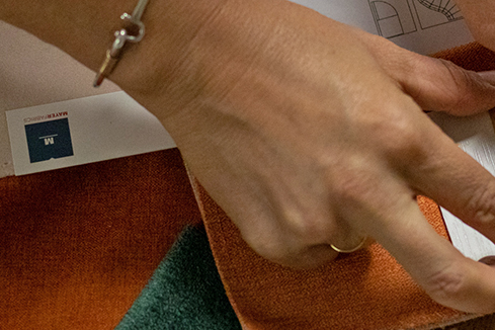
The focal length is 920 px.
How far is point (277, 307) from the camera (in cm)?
37.1
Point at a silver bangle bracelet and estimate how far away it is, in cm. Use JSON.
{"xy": [132, 20], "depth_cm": 31.8}
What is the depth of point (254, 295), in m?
0.371
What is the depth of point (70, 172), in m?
0.397
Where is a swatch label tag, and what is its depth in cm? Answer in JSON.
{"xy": [82, 133], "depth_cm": 38.8}
